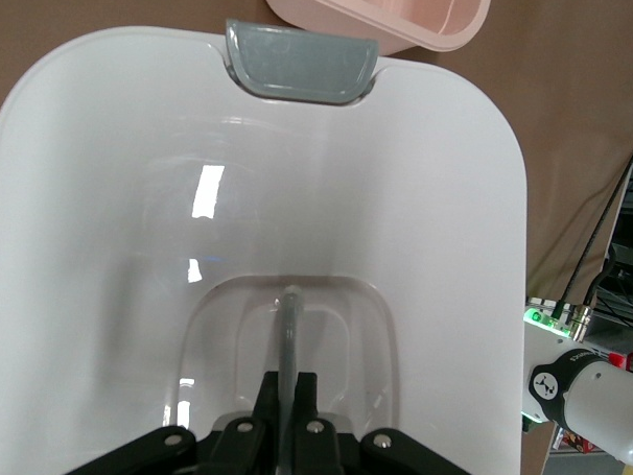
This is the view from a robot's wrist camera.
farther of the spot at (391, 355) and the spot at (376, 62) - The spot at (391, 355).
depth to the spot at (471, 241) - 19 centimetres.
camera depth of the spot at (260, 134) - 18 centimetres.
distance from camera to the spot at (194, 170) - 18 centimetres.
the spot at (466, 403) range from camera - 20 centimetres.
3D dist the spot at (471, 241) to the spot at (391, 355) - 7 centimetres.
